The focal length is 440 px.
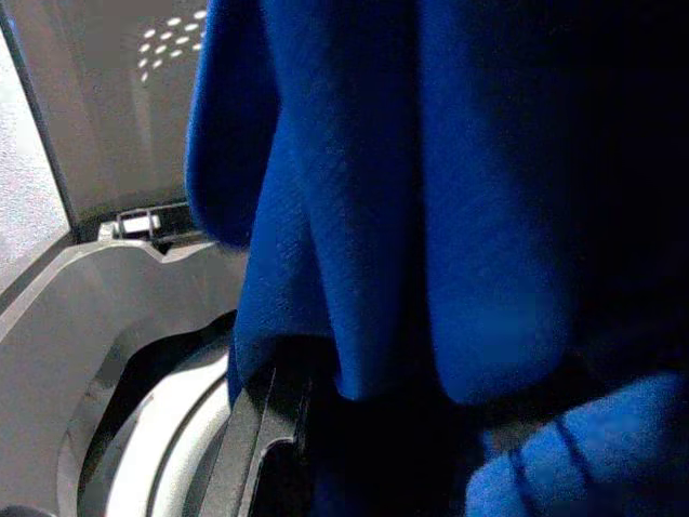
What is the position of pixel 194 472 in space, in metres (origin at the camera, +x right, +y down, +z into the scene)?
(-0.117, 0.166, 0.341)

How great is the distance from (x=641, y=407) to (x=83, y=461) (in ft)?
0.957

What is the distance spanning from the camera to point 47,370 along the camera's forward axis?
25.1 cm

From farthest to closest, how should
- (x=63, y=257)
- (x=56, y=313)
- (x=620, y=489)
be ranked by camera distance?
(x=63, y=257), (x=56, y=313), (x=620, y=489)

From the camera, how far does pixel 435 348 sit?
0.207ft

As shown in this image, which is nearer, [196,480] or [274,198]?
[274,198]

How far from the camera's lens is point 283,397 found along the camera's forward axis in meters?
0.070

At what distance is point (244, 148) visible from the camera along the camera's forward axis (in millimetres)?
68

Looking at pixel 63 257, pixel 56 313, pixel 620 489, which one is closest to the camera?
pixel 620 489

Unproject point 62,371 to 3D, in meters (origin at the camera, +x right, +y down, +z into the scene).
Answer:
(-0.168, 0.067, 0.262)

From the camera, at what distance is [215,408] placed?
375 millimetres

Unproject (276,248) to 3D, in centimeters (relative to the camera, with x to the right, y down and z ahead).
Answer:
(-1.0, -0.1, 6.3)

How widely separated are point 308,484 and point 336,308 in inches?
1.15

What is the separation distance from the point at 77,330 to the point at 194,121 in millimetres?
278

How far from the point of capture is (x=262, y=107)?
0.212 ft

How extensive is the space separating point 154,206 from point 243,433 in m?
0.329

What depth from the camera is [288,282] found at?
0.064m

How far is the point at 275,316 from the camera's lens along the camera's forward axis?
69mm

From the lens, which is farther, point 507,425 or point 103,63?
point 103,63

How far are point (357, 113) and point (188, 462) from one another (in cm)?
35.8

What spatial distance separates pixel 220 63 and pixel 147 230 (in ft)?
1.060

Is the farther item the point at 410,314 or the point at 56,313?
the point at 56,313

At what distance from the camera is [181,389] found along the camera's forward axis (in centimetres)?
36.2
